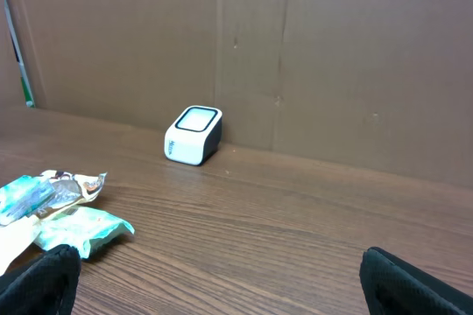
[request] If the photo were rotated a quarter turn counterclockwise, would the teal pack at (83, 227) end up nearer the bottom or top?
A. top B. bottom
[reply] B. bottom
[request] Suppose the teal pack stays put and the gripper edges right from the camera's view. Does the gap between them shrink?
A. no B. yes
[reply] A. no
